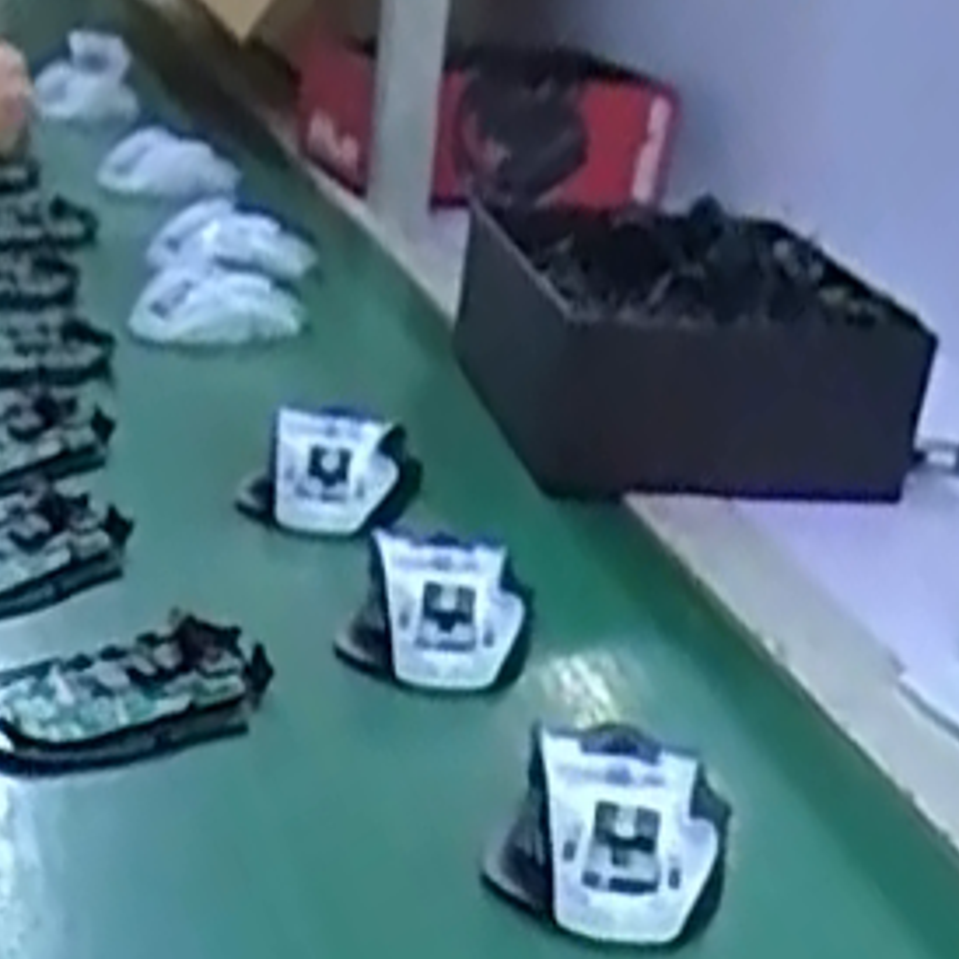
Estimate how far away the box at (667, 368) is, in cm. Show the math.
Edge pixels: (454, 344), (937, 353)
Real size ≈ 25.9 cm
Apparent size = √((937 - 454)² + (353 - 344)²) = 483 px
Focal length ≈ 2000 px
Distance = focal length · real size / apparent size = 2000 · 25.9 / 483 = 107.2 cm
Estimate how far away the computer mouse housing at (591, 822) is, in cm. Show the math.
Edge pixels: (482, 857), (726, 856)
Real size ≈ 7.9 cm
Apparent size = √((726 - 482)² + (857 - 856)²) = 244 px
Distance = focal length · real size / apparent size = 2000 · 7.9 / 244 = 64.8 cm
